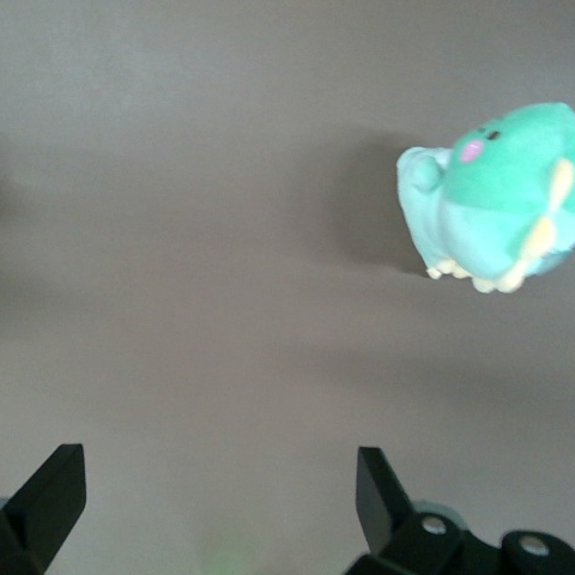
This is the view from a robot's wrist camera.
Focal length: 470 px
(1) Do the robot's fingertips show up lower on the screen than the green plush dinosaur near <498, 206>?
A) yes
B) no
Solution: A)
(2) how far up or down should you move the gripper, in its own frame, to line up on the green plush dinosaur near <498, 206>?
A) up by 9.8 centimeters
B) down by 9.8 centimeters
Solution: A)
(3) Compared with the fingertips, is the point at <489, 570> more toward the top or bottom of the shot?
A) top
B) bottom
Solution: B)
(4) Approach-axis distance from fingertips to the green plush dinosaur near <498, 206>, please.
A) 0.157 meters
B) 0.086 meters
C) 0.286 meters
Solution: A)
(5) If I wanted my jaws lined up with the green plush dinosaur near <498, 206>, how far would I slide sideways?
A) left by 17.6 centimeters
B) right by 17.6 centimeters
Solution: B)
